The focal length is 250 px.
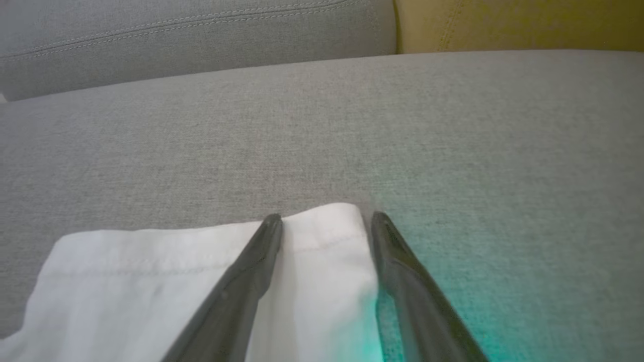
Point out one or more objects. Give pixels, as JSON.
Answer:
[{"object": "white sleeve", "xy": [150, 281]}]

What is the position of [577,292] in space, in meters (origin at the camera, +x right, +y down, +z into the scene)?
(0.086, 0.031, 0.079)

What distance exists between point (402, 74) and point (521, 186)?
0.09 m

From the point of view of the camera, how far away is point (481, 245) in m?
0.09

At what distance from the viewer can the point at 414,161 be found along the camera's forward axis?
11.1 cm

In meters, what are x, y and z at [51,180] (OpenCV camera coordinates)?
(-0.146, -0.011, 0.126)

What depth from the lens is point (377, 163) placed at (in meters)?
0.11

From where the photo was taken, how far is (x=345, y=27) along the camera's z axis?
0.27 meters

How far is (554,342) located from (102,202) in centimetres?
18.6

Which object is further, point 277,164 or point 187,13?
point 187,13

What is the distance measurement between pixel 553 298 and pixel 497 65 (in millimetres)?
132

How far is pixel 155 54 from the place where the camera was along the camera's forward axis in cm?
28.3

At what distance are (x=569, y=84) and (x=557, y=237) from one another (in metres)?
0.10

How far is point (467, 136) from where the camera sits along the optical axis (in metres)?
0.12

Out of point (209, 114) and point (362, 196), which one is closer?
point (362, 196)

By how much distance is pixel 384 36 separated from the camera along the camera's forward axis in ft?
0.94

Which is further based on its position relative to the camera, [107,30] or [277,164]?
[107,30]

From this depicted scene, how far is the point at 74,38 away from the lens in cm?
27.4
